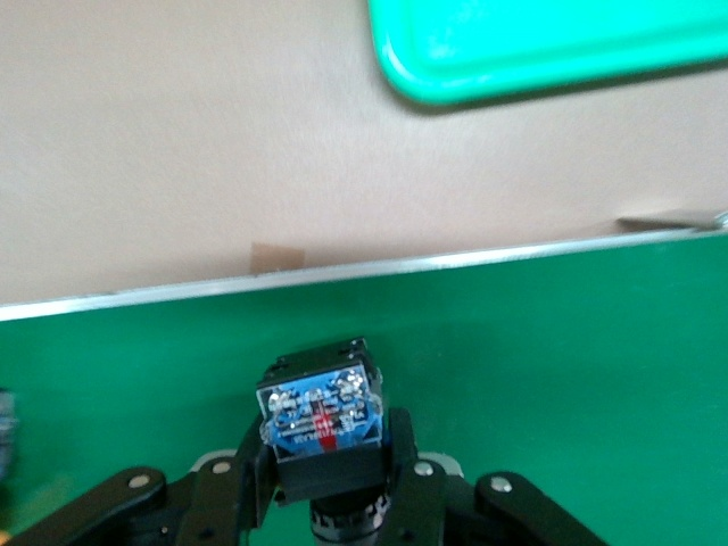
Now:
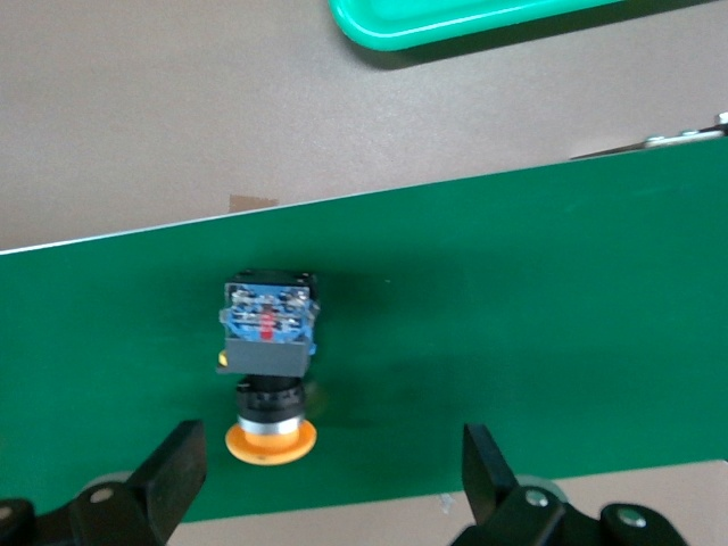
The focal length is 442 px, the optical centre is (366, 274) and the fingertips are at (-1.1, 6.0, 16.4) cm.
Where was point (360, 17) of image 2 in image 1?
[407, 62]
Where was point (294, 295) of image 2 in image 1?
[346, 379]
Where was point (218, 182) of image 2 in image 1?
[240, 228]
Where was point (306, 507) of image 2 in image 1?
out of view
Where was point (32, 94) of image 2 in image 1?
[34, 124]
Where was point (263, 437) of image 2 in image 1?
out of view
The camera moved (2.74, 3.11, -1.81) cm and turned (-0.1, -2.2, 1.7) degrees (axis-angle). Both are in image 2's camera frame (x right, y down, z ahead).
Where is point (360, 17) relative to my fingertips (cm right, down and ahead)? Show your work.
In image 1: (407, 62)
Lens distortion: small
Corrected for the turn = (407, 62) rotated by (0.1, 2.2, -1.7) degrees = (418, 59)
Parallax in x = 418 - 360 = 58 px
Pixels from centre = 418 - 366 = 52 px
Depth = (focal length × move right - pixels from centre × move ahead) / parallax = (442 × 2.74 - 52 × (-1.81)) / 58 = (1211.08 - (-94.12)) / 58 = 1305.2 / 58 = 22.5 cm
Right of the camera ≈ -0.3 cm
Down from the camera ≈ -13.3 cm
From the fingertips = (right, down, depth) - fingertips = (-0.3, -13.3, 22.5) - (-1.1, 6.0, 16.4) = (0.8, -19.3, 6.1) cm
Between the fingers? no
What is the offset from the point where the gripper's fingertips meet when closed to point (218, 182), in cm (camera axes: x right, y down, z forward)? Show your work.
In image 1: (240, 228)
Lens distortion: small
Corrected for the turn = (240, 228) rotated by (0.1, 2.2, -1.7) degrees = (257, 231)
Parallax in y = 231 - 182 = 49 px
Pixels from centre = 231 - 274 = -43 px
Depth = (focal length × move down - pixels from centre × move ahead) / parallax = (442 × 3.11 - (-43) × (-1.81)) / 49 = (1374.62 - 77.83) / 49 = 1296.79 / 49 = 26.5 cm
Right of the camera = (x - centre x) × depth / focal length = (218 - 366) × 26.5 / 442 = -8.9 cm
Down from the camera = (y - centre y) × depth / focal length = (182 - 274) × 26.5 / 442 = -5.5 cm
From the fingertips = (right, down, depth) - fingertips = (-8.9, -5.5, 26.5) - (-1.1, 6.0, 16.4) = (-7.8, -11.5, 10.1) cm
Between the fingers? no
